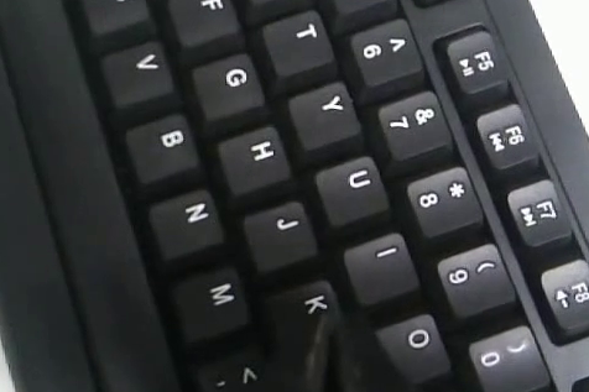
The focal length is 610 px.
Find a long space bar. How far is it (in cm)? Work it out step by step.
Location: (64, 196)
Edge pixels: (50, 213), (120, 193)
Size in pixels = sqrt((120 - 50)**2 + (213 - 193)**2) = 73 px
Physical size ~ 1.7 cm
Depth = focal length * physical size / size in pixels = 610 * 1.7 / 73 = 14.2 cm
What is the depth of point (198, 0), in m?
0.15
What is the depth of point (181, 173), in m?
0.14
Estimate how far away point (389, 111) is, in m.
0.14
